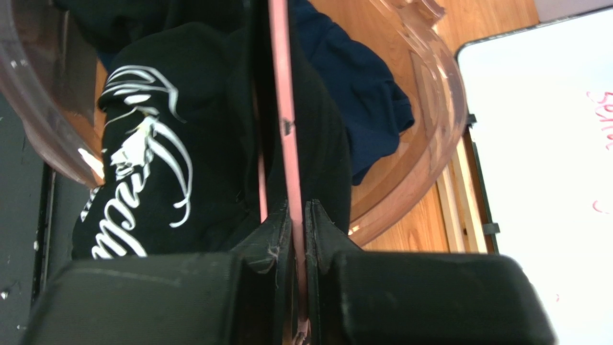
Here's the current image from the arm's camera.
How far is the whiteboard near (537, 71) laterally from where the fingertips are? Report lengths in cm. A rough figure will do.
31 cm right.

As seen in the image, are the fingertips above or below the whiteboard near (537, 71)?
Below.

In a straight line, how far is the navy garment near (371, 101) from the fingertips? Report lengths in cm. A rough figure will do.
24 cm.

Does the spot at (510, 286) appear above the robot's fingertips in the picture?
No.

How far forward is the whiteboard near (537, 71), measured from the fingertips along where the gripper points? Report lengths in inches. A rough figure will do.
11 in.

